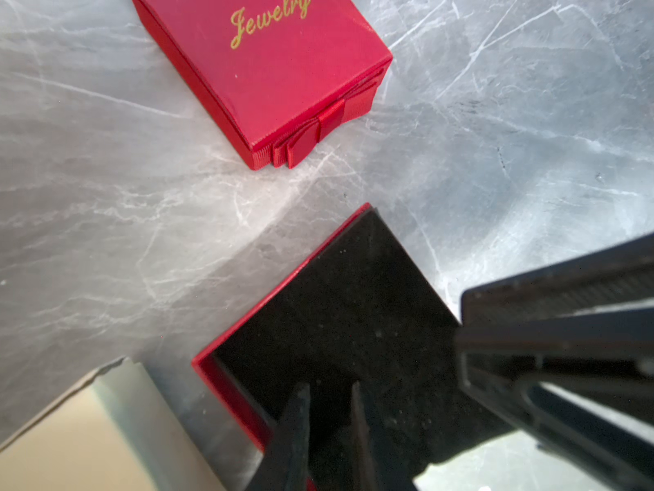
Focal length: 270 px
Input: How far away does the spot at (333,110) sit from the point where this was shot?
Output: ~5.0 in.
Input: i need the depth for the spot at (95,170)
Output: ~4.6 in.
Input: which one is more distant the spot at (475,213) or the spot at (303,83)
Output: The spot at (475,213).
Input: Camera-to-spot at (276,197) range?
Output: ~5.2 in.
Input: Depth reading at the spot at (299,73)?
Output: ~4.8 in.
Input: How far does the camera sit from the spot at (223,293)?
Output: ~4.8 in.
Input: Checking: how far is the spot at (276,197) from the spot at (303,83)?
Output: ~1.9 in.
